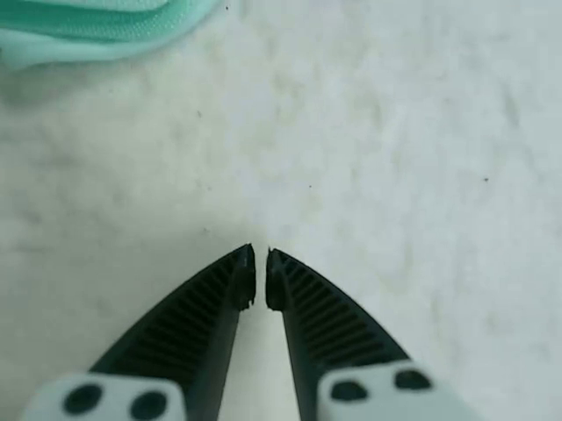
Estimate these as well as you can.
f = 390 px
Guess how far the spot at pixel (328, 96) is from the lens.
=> That's 5.9 in.
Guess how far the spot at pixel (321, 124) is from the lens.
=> That's 5.9 in.
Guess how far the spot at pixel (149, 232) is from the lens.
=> That's 5.6 in.
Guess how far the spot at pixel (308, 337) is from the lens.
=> That's 3.6 in.
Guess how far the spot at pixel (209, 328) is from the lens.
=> That's 3.8 in.
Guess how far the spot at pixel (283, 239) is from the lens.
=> That's 5.7 in.
